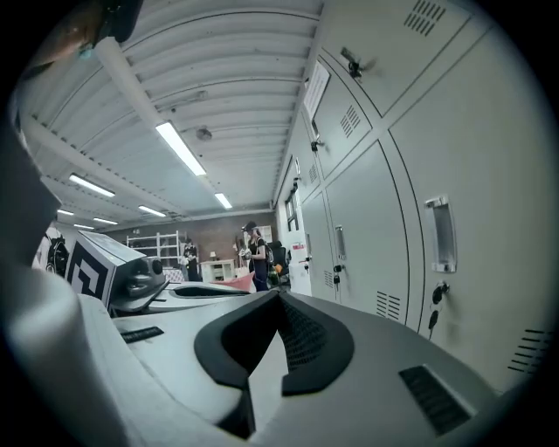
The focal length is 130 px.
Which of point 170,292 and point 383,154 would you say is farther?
point 383,154

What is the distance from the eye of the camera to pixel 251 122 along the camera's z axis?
1582 mm

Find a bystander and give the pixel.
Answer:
(255, 252)

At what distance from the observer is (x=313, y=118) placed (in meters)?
0.45

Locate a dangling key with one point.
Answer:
(434, 317)

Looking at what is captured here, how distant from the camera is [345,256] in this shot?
14.77 inches

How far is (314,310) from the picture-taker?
2.95 inches

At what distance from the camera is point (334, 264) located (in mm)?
439

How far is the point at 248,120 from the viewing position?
153.0 centimetres

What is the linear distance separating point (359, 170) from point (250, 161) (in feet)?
8.41

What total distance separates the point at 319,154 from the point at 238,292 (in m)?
0.52

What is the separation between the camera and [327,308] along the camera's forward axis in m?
0.07

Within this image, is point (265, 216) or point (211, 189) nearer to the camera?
point (211, 189)

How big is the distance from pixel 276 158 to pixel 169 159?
206.3cm

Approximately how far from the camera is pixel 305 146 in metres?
0.59

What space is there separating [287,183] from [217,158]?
1667mm

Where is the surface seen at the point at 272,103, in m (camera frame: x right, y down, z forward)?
(-0.085, -1.506, 1.325)

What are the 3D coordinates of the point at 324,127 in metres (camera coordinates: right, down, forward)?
(0.156, -0.335, 0.388)

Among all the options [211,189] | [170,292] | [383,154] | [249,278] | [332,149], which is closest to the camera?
[170,292]
